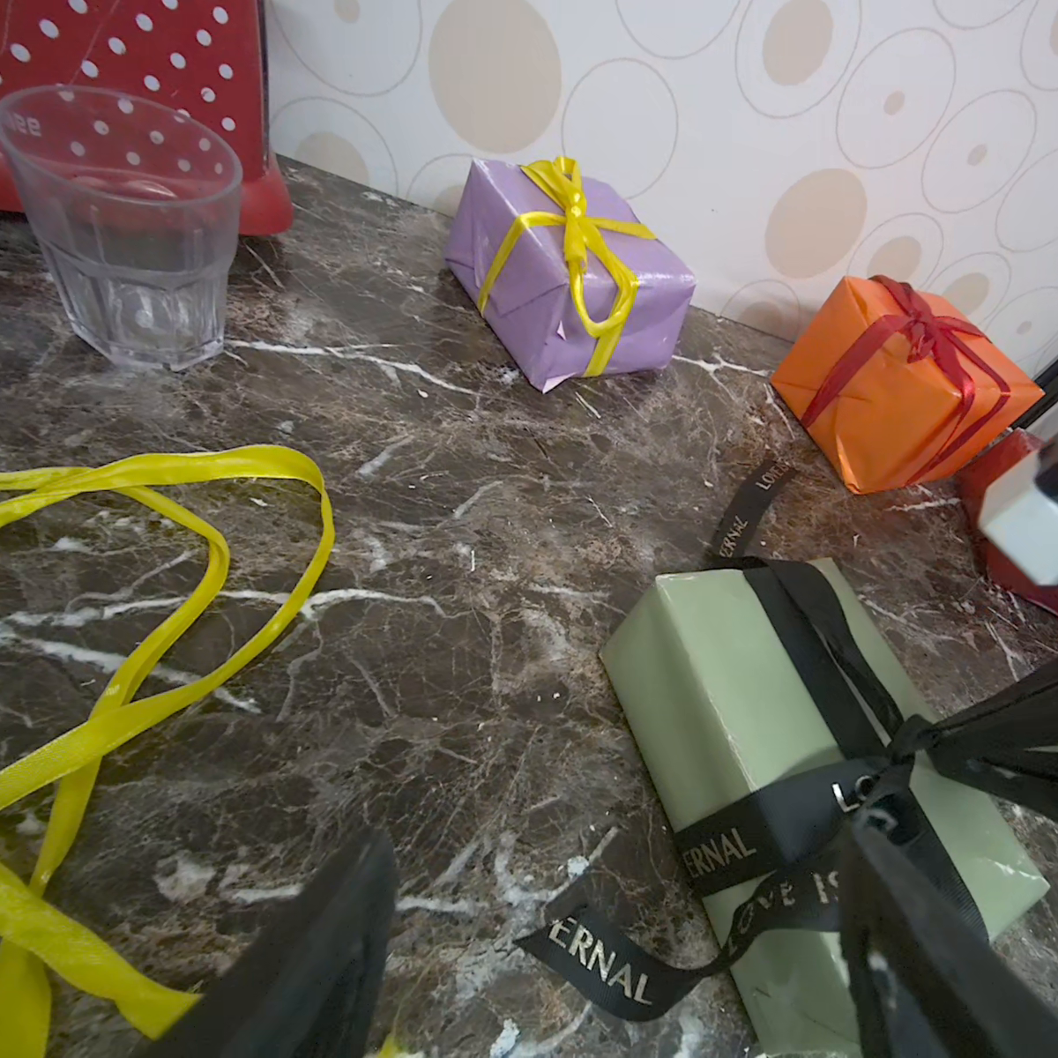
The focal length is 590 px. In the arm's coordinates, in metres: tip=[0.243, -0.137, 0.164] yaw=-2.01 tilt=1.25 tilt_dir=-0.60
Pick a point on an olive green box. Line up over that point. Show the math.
Olive green box: at (725, 697)
Going straight down, the gripper lands at: (416, 994)
Error right in the image ≈ 0.094 m
Error up in the image ≈ 0.091 m
Image right, in the arm's axes = (cos(yaw), sin(yaw)) = (cos(-2.01), sin(-2.01)) = (-0.425, -0.905)
Image up, in the arm's axes = (-sin(yaw), cos(yaw)) = (0.905, -0.425)
Move = error right · image right + error up · image up = 0.094 · (-0.425, -0.905) + 0.091 · (0.905, -0.425) = (0.042, -0.124) m
Target = tip + move = (0.243, -0.137) + (0.042, -0.124) = (0.285, -0.261) m
Distance to move = √(0.042² + (-0.124)²) = 0.131 m
Lined up before the move (within 0.02 m)? 0.131 ≥ 0.02, so no
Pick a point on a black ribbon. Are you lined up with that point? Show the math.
Black ribbon: at (807, 641)
Going straight down, the gripper lands at: (416, 994)
Error right in the image ≈ 0.144 m
Error up in the image ≈ 0.126 m
Image right, in the arm's axes = (cos(yaw), sin(yaw)) = (cos(-2.01), sin(-2.01)) = (-0.425, -0.905)
Image up, in the arm's axes = (-sin(yaw), cos(yaw)) = (0.905, -0.425)
Move = error right · image right + error up · image up = 0.144 · (-0.425, -0.905) + 0.126 · (0.905, -0.425) = (0.053, -0.184) m
Target = tip + move = (0.243, -0.137) + (0.053, -0.184) = (0.296, -0.321) m
Distance to move = √(0.053² + (-0.184)²) = 0.191 m
Lined up (within 0.02 m)? 0.191 ≥ 0.02, so no
